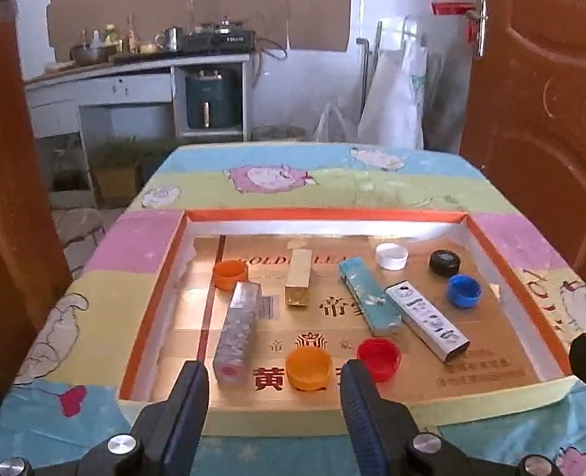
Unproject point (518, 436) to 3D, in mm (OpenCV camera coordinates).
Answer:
(149, 124, 193)

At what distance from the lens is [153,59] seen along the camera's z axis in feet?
4.955

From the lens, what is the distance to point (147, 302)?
0.252 m

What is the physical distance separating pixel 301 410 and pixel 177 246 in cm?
20.3

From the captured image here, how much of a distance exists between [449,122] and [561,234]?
103.4 centimetres

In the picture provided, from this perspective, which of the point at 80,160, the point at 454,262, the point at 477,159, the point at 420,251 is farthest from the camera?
the point at 80,160

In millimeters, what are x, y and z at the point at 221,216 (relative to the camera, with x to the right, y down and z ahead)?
(-71, -22, 378)

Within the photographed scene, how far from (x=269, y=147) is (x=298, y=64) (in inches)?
61.05

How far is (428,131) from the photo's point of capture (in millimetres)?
1659

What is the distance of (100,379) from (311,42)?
2.109 m

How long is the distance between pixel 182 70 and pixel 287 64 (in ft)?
2.086

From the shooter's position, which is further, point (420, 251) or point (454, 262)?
point (420, 251)

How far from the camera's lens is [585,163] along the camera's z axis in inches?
22.94

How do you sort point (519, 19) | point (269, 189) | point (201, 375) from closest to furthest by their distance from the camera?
point (201, 375)
point (269, 189)
point (519, 19)

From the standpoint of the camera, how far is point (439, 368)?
0.810 ft

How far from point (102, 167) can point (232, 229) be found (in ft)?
5.701

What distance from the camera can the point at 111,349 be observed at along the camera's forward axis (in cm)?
25.1

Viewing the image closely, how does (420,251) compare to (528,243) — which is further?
(528,243)

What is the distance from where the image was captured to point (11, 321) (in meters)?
0.236

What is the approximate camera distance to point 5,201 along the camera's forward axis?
0.748 feet

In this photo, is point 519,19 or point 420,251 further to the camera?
point 519,19

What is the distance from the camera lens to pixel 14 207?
0.783 feet

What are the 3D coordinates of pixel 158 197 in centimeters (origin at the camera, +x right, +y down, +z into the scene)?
(-17.6, -5.5, 48.2)
